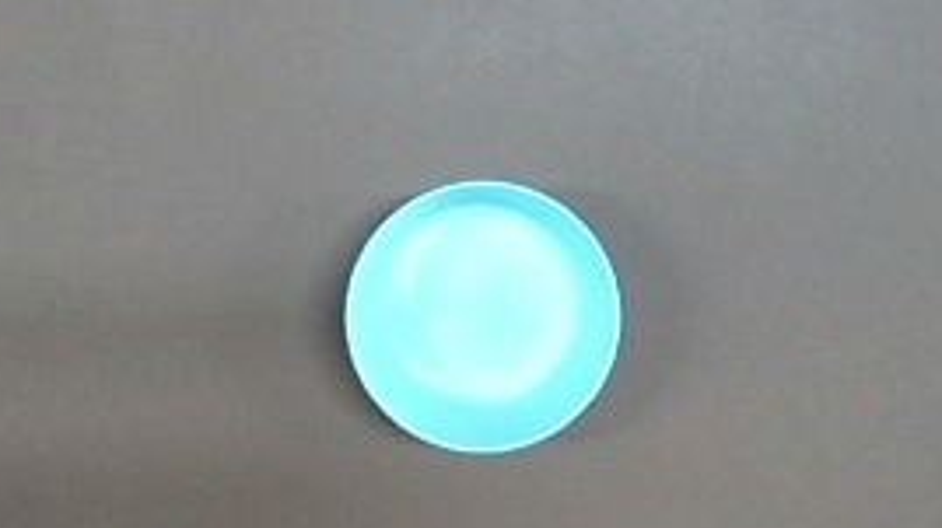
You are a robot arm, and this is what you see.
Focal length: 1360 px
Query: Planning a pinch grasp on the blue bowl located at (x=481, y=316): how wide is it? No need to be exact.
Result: Approx. 13cm
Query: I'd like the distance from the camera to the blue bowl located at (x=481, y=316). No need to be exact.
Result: Approx. 63cm
